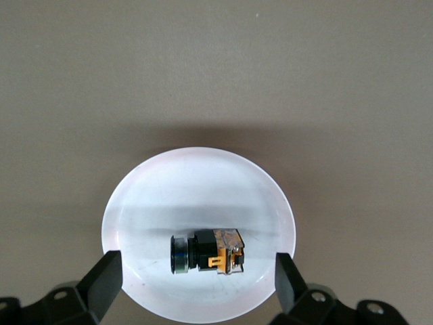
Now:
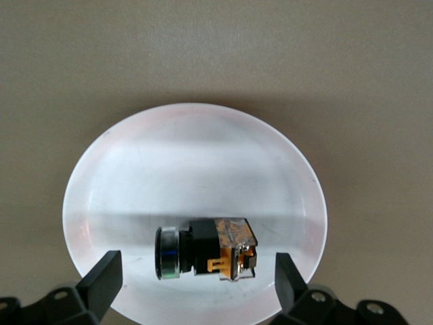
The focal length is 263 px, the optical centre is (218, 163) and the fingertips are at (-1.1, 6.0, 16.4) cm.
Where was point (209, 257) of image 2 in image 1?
[209, 256]
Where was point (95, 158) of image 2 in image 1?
[125, 186]
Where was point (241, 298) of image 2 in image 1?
[234, 293]
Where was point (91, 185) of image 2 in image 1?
[122, 204]
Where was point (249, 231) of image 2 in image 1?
[239, 237]
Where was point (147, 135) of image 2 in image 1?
[164, 168]
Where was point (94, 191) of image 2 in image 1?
[123, 209]
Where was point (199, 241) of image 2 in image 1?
[202, 244]
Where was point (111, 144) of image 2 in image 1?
[138, 176]
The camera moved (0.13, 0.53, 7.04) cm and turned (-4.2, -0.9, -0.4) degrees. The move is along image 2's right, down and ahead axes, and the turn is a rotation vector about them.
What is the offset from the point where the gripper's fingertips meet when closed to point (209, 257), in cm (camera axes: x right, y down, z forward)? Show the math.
Same point in image 1: (209, 256)
Lens distortion: small
Without the rotation = (209, 256) rotated by (4.2, 0.9, 0.4) degrees = (213, 235)
Shift in y = 235 - 257 = -22 px
Pixels from centre = 235 - 163 = 72 px
Depth = (focal length * move down - pixels from centre * move ahead) / shift = (263 * 0.53 - 72 * 7.04) / (-22) = (139.39 - 506.88) / (-22) = -367.49 / (-22) = 16.7 cm
Right of the camera = (x - centre x) * depth / focal length = (209 - 218) * 16.7 / 263 = -0.6 cm
Down from the camera = (y - centre y) * depth / focal length = (257 - 163) * 16.7 / 263 = 6.0 cm
Offset = (right, down, depth) - fingertips = (-0.6, 6.0, 16.7) - (-1.1, 6.0, 16.4) = (0.5, 0.0, 0.3) cm
Between the fingers? yes
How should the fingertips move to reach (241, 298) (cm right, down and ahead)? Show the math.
Same point in image 1: (234, 293)
Lens distortion: small
Without the rotation = (234, 293) rotated by (4.2, 0.9, 0.4) degrees = (237, 270)
Shift in y = 270 - 298 = -28 px
Pixels from centre = 270 - 163 = 107 px
Depth = (focal length * move down - pixels from centre * move ahead) / shift = (263 * 0.53 - 107 * 7.04) / (-28) = (139.39 - 753.28) / (-28) = -613.89 / (-28) = 21.9 cm
Right of the camera = (x - centre x) * depth / focal length = (241 - 218) * 21.9 / 263 = 1.9 cm
Down from the camera = (y - centre y) * depth / focal length = (298 - 163) * 21.9 / 263 = 11.2 cm
Offset = (right, down, depth) - fingertips = (1.9, 11.2, 21.9) - (-1.1, 6.0, 16.4) = (3.0, 5.2, 5.5) cm
Between the fingers? no
